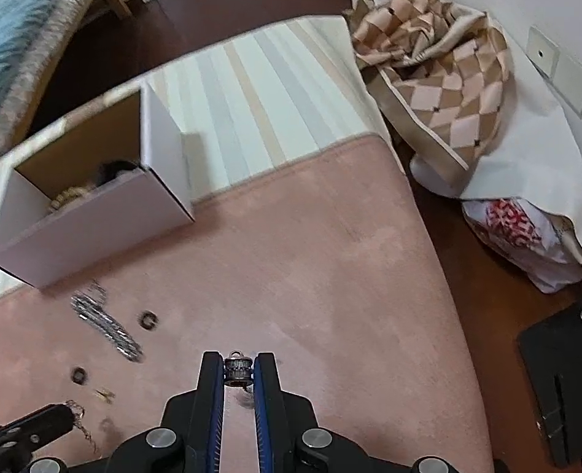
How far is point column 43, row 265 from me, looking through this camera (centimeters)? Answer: 27.9 centimeters
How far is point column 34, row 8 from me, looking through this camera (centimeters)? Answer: 84.9 centimeters
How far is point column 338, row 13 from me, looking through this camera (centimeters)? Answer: 126.4 centimeters
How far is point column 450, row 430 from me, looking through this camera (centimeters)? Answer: 17.8 centimeters
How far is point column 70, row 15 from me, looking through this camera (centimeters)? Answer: 107.2 centimeters
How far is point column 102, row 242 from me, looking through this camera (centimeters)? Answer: 28.2 centimeters
